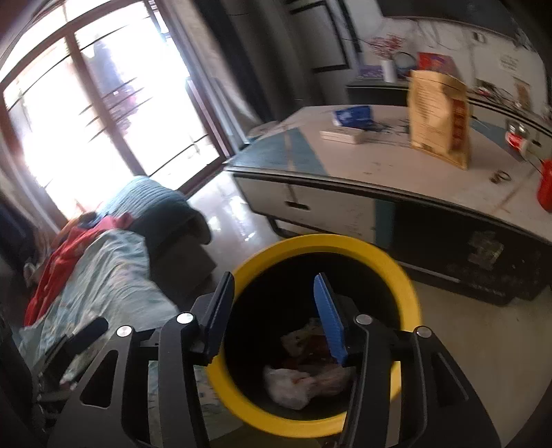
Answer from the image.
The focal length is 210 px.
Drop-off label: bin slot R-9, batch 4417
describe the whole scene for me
It's an indoor room seen past black gripper fingers, with a yellow-rimmed round container on the floor holding some crumpled items. Behind it is a long counter or table with a tan bag and a few other things on it. Large bright windows and some draped fabric are on the left.
Does the camera see pixel (214, 389) from a shorter distance than the white crumpled wad seen at (289, 386)?
yes
The point seen at (352, 115): how much farther than the tan paper bag seen at (439, 116)?
33.8 cm
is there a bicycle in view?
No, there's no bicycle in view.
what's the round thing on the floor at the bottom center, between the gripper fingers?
It's a yellow-rimmed bin or tub with a dark inside.
What's the range from the camera to pixel (428, 288)?
61.1 cm
Need the farther of the point seen at (397, 193) and pixel (339, 311) from the camera.
the point seen at (397, 193)
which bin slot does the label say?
Slot R-9
